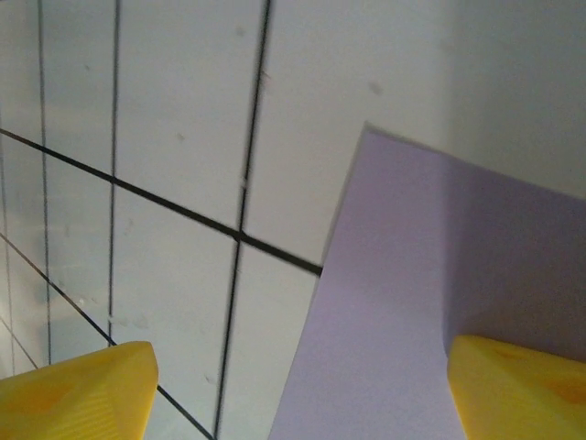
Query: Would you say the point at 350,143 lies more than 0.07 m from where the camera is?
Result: Yes
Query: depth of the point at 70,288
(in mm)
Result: 252
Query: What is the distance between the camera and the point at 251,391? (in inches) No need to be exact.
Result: 6
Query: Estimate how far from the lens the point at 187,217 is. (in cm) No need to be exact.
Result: 16
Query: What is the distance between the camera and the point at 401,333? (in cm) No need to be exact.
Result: 10
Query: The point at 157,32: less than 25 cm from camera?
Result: Yes
